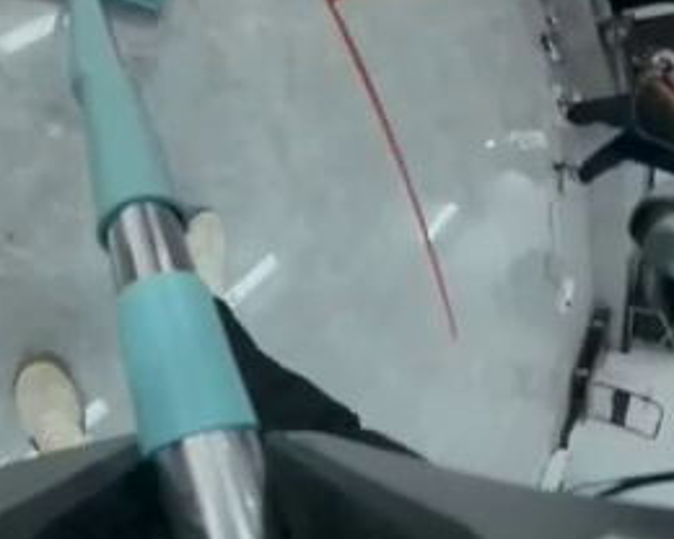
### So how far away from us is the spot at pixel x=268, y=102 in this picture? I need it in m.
0.786 m

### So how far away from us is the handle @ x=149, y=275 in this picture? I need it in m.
0.097 m

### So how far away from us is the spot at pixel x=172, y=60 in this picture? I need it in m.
0.616 m

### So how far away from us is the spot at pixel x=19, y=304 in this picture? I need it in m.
0.470 m

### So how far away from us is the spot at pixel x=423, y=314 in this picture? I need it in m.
1.323 m

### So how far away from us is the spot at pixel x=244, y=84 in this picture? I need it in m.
0.740 m

